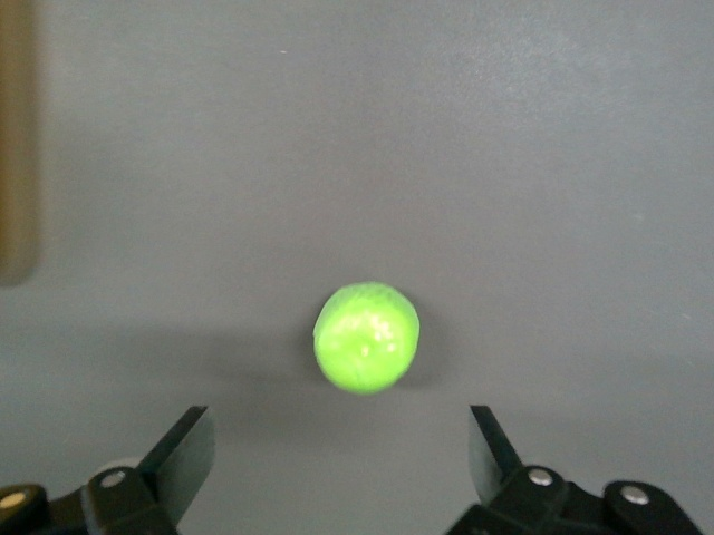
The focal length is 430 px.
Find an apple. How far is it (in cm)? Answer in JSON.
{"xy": [367, 338], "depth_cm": 27.5}
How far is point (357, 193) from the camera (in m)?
0.326
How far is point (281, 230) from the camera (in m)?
0.333
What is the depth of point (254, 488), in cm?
36.3
